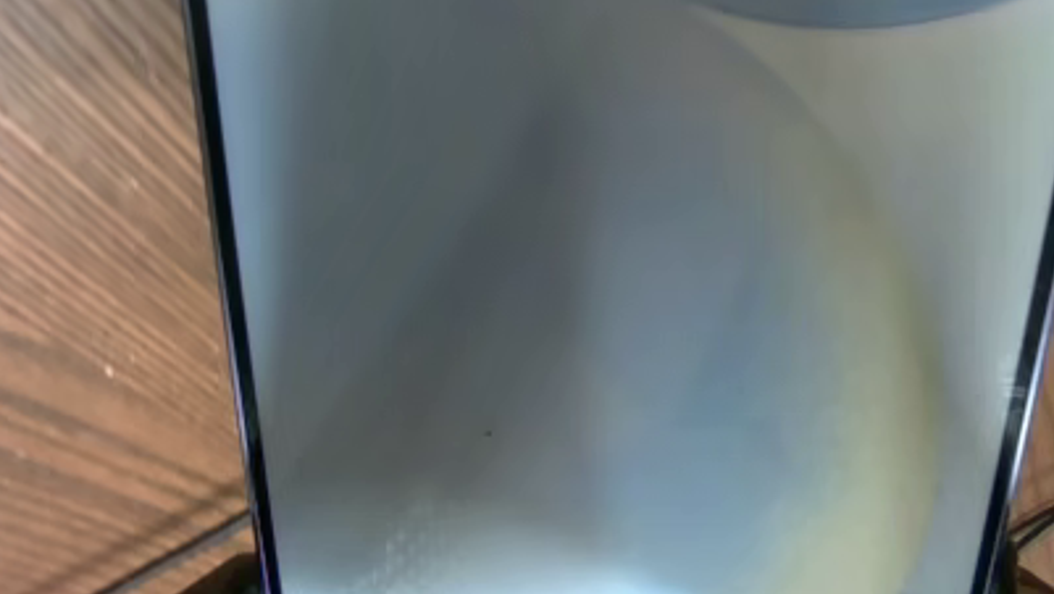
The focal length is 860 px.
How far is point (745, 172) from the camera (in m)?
0.07
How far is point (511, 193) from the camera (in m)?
0.07
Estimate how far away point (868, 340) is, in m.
0.08
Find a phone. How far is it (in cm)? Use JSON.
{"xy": [647, 85], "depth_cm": 7.1}
